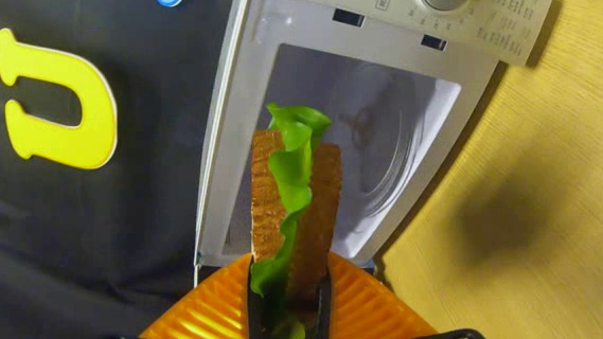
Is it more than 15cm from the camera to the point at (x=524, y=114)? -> yes
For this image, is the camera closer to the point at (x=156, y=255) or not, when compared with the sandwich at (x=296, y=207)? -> no
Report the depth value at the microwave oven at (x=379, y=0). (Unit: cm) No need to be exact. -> 18
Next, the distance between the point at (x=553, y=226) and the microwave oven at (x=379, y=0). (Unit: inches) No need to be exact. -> 10
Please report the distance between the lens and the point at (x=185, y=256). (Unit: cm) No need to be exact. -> 78
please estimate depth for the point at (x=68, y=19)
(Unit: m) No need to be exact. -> 0.43
